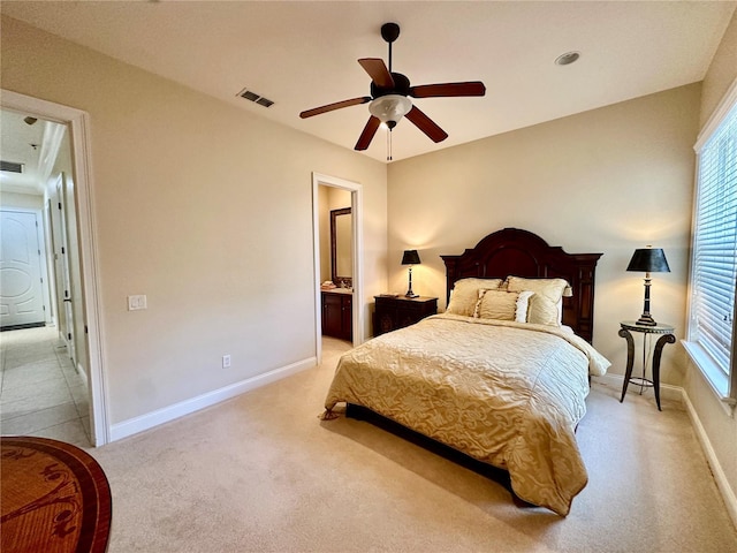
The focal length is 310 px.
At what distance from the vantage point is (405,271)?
4.95 meters

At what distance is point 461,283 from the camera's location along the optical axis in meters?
3.77

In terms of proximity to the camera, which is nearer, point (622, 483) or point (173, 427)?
point (622, 483)

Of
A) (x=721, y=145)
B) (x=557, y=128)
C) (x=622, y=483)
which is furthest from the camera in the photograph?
(x=557, y=128)

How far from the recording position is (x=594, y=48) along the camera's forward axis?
2262mm

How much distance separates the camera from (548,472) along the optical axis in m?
1.64

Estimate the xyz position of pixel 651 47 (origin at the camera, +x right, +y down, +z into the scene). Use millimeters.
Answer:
(2069, -1673, 2270)

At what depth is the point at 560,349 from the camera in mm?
2422

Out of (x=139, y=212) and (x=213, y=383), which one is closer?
(x=139, y=212)

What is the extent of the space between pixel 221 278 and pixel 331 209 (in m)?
3.23

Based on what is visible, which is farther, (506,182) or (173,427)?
(506,182)

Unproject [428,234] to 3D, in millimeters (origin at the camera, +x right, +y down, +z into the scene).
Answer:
(897, -624, 4602)

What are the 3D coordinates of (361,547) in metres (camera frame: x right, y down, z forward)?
(-0.04, 1.31, 1.50)

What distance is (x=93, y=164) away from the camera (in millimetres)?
2246

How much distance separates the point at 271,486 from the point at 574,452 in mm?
1730

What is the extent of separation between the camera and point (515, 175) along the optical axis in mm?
3789

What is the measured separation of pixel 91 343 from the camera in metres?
2.29

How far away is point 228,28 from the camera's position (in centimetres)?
204

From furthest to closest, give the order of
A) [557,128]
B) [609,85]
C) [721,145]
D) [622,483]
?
[557,128]
[609,85]
[721,145]
[622,483]

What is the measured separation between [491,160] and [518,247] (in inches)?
46.4

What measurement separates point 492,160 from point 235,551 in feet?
14.2

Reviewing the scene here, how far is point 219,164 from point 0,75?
135cm

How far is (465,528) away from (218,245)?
2851mm
